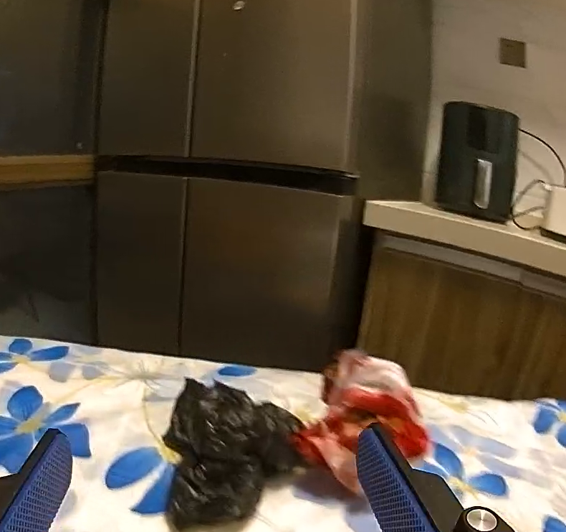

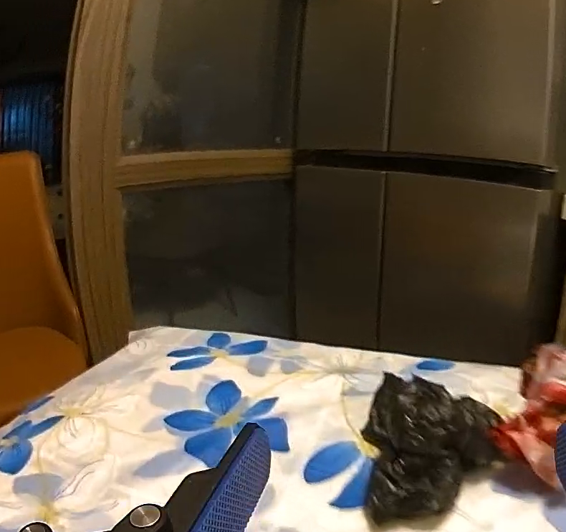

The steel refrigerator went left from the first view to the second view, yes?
no
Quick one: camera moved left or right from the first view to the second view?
left
